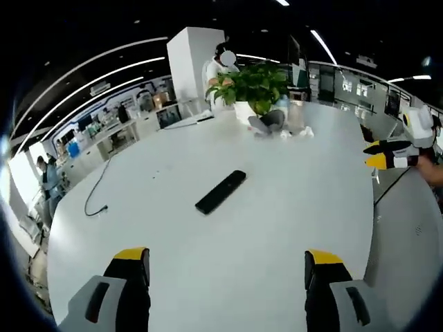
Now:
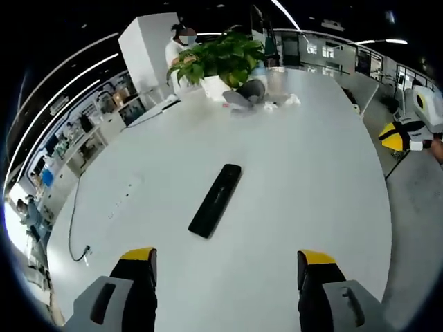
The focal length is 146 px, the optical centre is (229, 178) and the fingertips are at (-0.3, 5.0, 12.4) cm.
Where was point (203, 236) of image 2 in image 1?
[204, 212]
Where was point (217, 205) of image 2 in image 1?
[221, 193]
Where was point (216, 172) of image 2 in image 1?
[228, 174]
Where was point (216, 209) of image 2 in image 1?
[219, 196]
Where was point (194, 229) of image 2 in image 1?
[200, 206]
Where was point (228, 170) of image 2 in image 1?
[236, 174]
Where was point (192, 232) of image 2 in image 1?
[197, 207]
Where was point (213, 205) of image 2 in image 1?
[218, 193]
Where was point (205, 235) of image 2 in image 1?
[206, 211]
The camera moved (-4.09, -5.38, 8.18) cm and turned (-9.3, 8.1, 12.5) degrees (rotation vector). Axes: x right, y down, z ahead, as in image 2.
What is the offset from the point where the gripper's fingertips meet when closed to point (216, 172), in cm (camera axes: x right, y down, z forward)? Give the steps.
Match in image 1: (228, 174)
Lens distortion: small
Without the rotation = (228, 174) rotated by (9.3, -8.1, -12.5) degrees = (204, 153)
Disparity in y = 153 - 172 = -19 px
Pixels from centre = 153 - 178 = -25 px
Depth = (focal length * move down - pixels from centre * move ahead) / disparity = (146 * (-5.38) - (-25) * 8.18) / (-19) = (-785.48 - (-204.5)) / (-19) = -580.98 / (-19) = 30.6 cm
Right of the camera = (x - centre x) * depth / focal length = (216 - 229) * 30.6 / 146 = -2.7 cm
Down from the camera = (y - centre y) * depth / focal length = (172 - 178) * 30.6 / 146 = -1.3 cm
Offset = (right, down, depth) - fingertips = (-2.7, -1.3, 30.6) - (-0.3, 5.0, 12.4) = (-2.4, -6.3, 18.2) cm
Between the fingers? no
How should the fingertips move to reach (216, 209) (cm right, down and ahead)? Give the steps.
Match in image 1: (219, 196)
Lens distortion: small
Without the rotation = (219, 196) rotated by (9.3, -8.1, -12.5) degrees = (200, 176)
Disparity in y = 176 - 209 = -33 px
Pixels from centre = 176 - 178 = -2 px
Depth = (focal length * move down - pixels from centre * move ahead) / disparity = (146 * (-5.38) - (-2) * 8.18) / (-33) = (-785.48 - (-16.36)) / (-33) = -769.12 / (-33) = 23.3 cm
Right of the camera ≈ -2.1 cm
Down from the camera ≈ 5.2 cm
Offset = (right, down, depth) - fingertips = (-2.1, 5.2, 23.3) - (-0.3, 5.0, 12.4) = (-1.8, 0.2, 10.9) cm
Between the fingers? no
